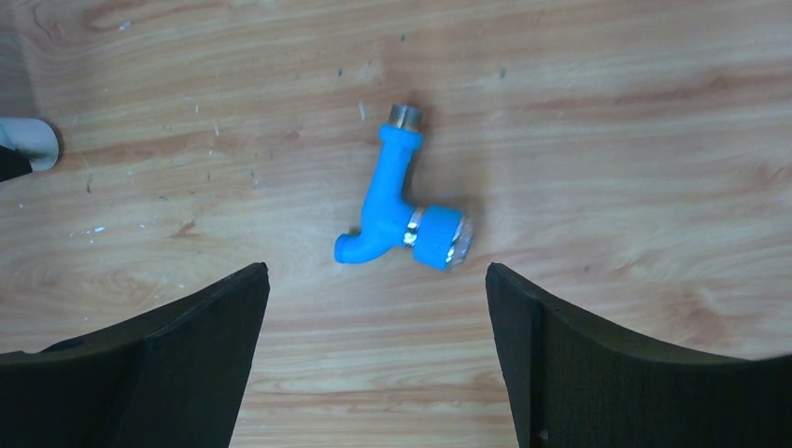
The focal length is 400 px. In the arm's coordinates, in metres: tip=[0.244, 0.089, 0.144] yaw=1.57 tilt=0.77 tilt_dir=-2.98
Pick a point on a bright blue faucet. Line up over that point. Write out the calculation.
Bright blue faucet: at (432, 229)
Spot straight below the gripper: (407, 237)
Gap right in the picture ~ 0.016 m
Gap up in the picture ~ 0.006 m
Picture right, in the arm's axes = (cos(yaw), sin(yaw)) = (cos(1.57), sin(1.57)) = (0.001, 1.000)
Picture up, in the arm's axes = (-sin(yaw), cos(yaw)) = (-1.000, 0.001)
Move = gap right * picture right + gap up * picture up = 0.016 * (0.001, 1.000) + 0.006 * (-1.000, 0.001) = (-0.006, 0.016) m
New position = tip + move = (0.244, 0.089) + (-0.006, 0.016) = (0.238, 0.105) m
Length of the move = sqrt((-0.006)**2 + 0.016**2) = 0.017 m
Lined up already (within 0.02 m)? 0.017 < 0.02, so yes
